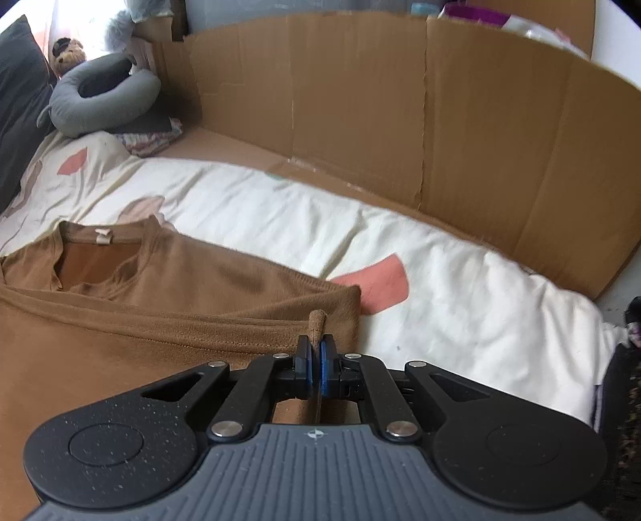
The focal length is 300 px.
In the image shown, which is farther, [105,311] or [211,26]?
[211,26]

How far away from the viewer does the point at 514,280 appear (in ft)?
0.70

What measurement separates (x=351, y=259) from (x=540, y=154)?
0.616ft

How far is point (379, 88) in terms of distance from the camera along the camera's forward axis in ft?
0.85

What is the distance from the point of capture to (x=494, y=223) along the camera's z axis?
256mm

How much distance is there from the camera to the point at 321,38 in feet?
0.87

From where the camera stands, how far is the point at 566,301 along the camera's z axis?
195mm

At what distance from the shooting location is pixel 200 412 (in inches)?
2.52

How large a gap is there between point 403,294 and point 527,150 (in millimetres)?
160

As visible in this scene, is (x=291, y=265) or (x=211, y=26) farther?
(x=211, y=26)

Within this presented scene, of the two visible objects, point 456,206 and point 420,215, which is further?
point 420,215

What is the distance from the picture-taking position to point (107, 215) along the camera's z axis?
31.9 centimetres

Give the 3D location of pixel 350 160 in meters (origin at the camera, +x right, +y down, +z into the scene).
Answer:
(0.040, -0.138, 0.351)

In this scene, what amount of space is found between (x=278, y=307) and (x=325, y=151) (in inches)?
10.39

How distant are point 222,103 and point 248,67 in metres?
0.12

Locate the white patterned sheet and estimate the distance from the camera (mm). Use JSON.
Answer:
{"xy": [441, 261], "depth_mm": 241}

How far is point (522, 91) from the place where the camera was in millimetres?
150

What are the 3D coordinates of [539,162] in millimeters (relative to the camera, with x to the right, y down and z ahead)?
(180, -89, 180)
